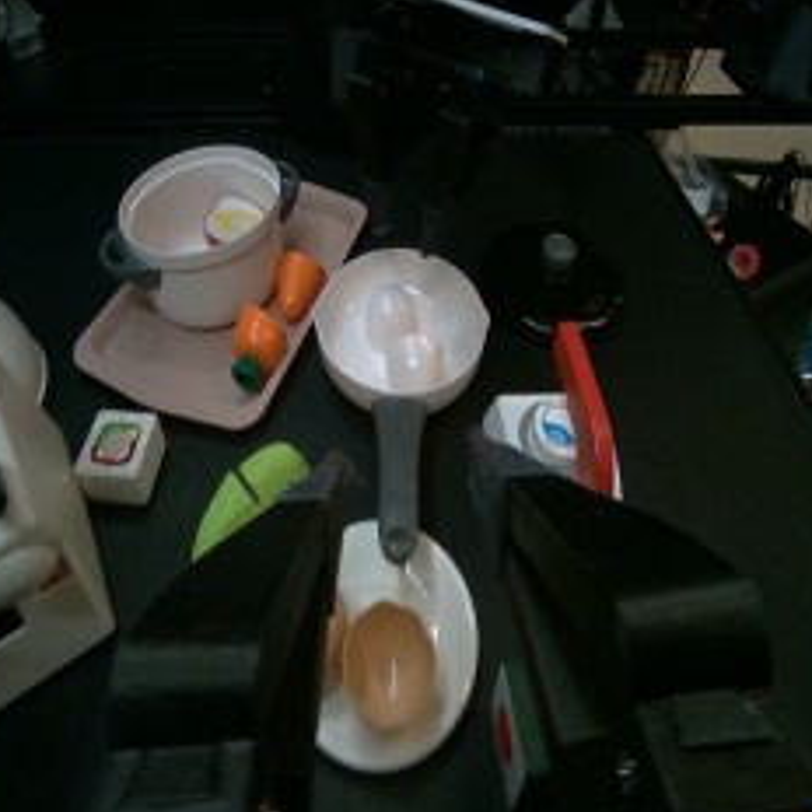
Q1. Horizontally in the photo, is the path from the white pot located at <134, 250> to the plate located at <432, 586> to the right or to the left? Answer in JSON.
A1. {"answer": "right"}

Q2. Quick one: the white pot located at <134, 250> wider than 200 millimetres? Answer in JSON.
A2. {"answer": false}

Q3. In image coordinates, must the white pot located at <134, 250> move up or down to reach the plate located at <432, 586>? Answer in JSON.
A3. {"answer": "down"}

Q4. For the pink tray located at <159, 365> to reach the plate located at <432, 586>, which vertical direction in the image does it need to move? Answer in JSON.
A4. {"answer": "down"}

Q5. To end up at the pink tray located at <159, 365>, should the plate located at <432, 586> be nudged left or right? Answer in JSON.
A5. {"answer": "left"}

